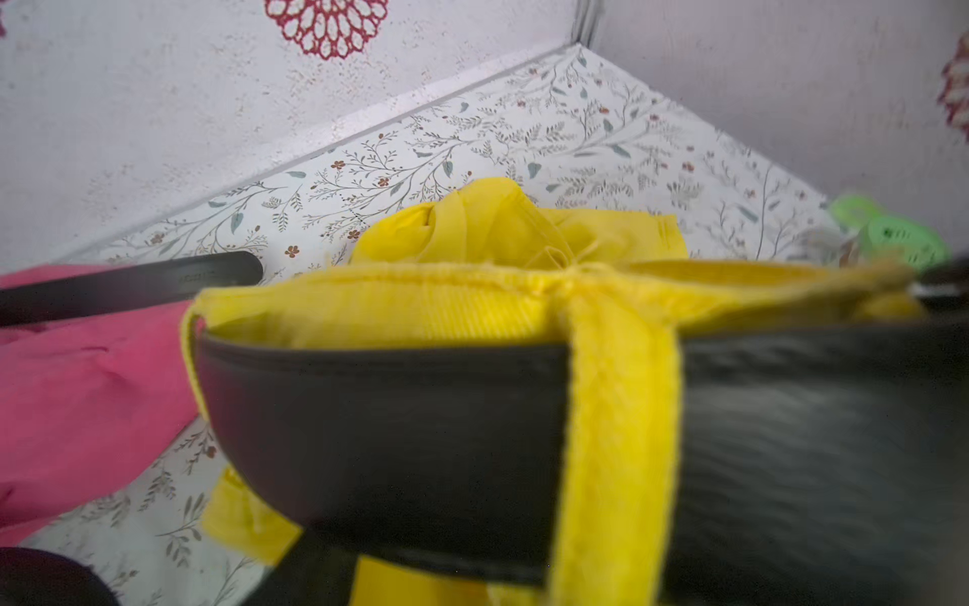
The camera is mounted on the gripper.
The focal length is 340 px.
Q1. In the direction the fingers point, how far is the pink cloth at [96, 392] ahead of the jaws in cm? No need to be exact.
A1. 14 centimeters

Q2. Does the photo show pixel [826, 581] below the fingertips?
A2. yes

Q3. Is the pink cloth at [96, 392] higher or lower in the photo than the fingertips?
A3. higher

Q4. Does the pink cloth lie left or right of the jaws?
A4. left

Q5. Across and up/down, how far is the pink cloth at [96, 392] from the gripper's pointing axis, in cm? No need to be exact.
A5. 28 centimeters left / 9 centimeters down

